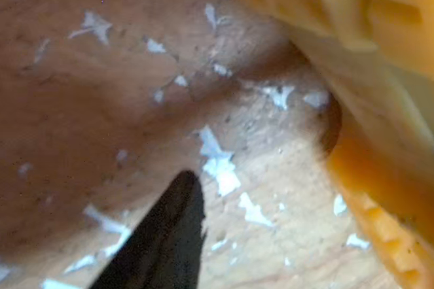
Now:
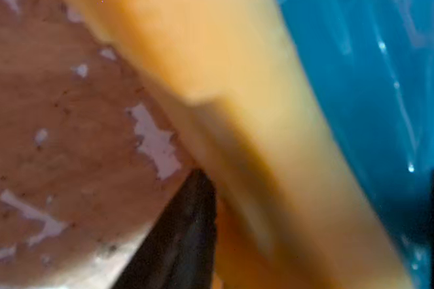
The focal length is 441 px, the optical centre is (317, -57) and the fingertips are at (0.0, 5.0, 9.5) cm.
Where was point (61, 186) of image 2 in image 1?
[137, 201]
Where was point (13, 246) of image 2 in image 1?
[94, 255]
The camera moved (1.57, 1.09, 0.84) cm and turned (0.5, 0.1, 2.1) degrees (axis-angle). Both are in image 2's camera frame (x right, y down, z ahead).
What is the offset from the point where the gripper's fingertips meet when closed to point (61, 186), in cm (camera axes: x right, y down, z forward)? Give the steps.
Same point in image 1: (137, 201)
Lens distortion: small
Without the rotation = (137, 201) rotated by (-0.5, -0.1, -2.1) degrees = (145, 213)
Parallax in x = 145 - 61 = 84 px
Pixels from centre = 145 - 317 = -172 px
Depth = (focal length · move right - pixels from centre · move ahead) / parallax = (441 · 1.57 - (-172) · 0.84) / 84 = (692.37 - (-144.48)) / 84 = 836.85 / 84 = 10.0 cm
Right of the camera ≈ -5.8 cm
Down from the camera ≈ 5.2 cm
From the fingertips = (right, down, depth) - fingertips = (-5.8, 5.2, 10.0) - (0.0, 5.0, 9.5) = (-5.8, 0.2, 0.5) cm
Would closing now pinch that exact spot? no
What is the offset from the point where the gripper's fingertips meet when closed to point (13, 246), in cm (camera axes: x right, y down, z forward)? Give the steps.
Same point in image 1: (94, 255)
Lens distortion: small
Without the rotation = (94, 255) rotated by (-0.5, -0.1, -2.1) degrees = (103, 269)
Parallax in x = 103 - 13 = 90 px
Pixels from centre = 103 - 317 = -214 px
Depth = (focal length · move right - pixels from centre · move ahead) / parallax = (441 · 1.57 - (-214) · 0.84) / 90 = (692.37 - (-179.76)) / 90 = 872.13 / 90 = 9.7 cm
Right of the camera ≈ -6.7 cm
Down from the camera ≈ 6.3 cm
From the fingertips = (right, down, depth) - fingertips = (-6.7, 6.3, 9.7) - (0.0, 5.0, 9.5) = (-6.7, 1.3, 0.2) cm
Would closing now pinch that exact spot? no
